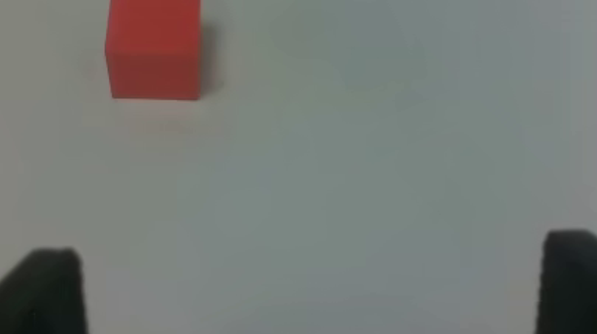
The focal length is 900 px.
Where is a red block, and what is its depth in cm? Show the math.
Position in the image: (151, 47)
Edge pixels: (106, 39), (199, 39)
Apparent size = 199 - 106 = 93 px
True size ≈ 4.0 cm
Distance = focal length × true size / apparent size = 900 × 4.0 / 93 = 38.7 cm
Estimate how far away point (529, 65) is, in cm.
44.1
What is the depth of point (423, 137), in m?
0.410
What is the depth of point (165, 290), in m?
0.357
